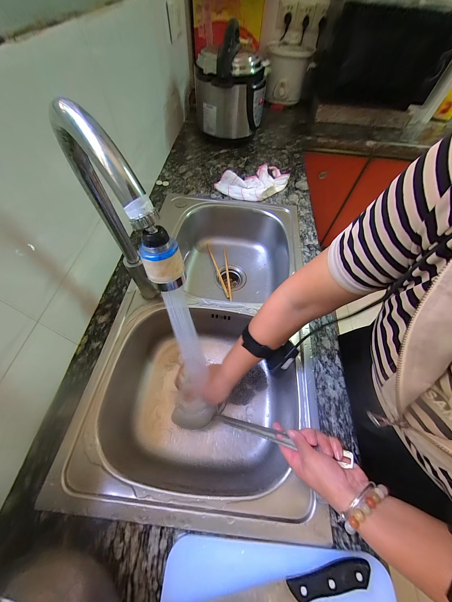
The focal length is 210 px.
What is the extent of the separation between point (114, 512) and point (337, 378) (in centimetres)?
42.3

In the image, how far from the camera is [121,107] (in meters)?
0.81

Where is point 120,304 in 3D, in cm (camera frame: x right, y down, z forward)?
(-23.3, 0.8, 46.5)

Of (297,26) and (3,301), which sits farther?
(297,26)

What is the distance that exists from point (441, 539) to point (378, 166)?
1.44 m

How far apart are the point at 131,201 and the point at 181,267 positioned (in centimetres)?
7.6

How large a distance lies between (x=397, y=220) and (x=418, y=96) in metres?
1.29

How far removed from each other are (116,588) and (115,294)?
454mm

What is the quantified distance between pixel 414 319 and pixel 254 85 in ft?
2.94

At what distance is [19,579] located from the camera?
23.5 cm

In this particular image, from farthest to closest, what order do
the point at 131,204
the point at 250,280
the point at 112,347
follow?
1. the point at 250,280
2. the point at 112,347
3. the point at 131,204

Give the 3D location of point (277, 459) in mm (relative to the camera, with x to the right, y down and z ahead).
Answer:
(93, 286, 377)

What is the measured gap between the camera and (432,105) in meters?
0.94

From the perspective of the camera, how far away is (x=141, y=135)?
36.92 inches

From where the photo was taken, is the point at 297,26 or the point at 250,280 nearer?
the point at 250,280

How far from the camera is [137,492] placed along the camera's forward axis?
0.31 m

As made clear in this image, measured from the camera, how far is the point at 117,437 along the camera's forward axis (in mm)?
438

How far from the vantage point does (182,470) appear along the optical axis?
1.337ft

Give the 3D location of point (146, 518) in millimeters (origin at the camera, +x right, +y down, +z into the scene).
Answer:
(-113, 309, 296)

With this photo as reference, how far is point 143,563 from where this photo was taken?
27.8 cm

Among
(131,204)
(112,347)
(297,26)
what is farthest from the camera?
(297,26)

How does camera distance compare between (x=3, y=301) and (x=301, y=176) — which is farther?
(x=301, y=176)

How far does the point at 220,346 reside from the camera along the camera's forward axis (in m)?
0.57
